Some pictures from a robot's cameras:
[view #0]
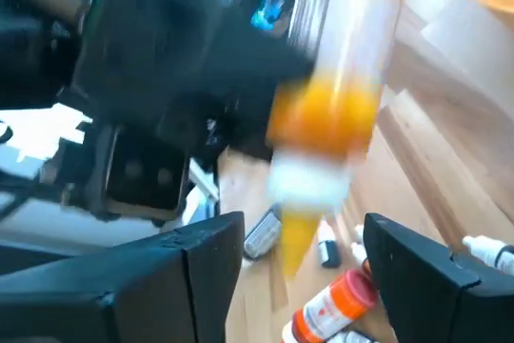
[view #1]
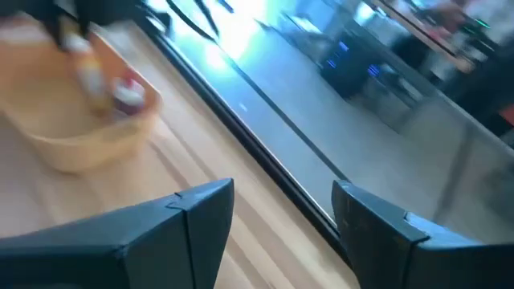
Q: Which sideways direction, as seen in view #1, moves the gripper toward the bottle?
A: Left.
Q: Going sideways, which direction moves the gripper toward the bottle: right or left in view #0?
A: Right.
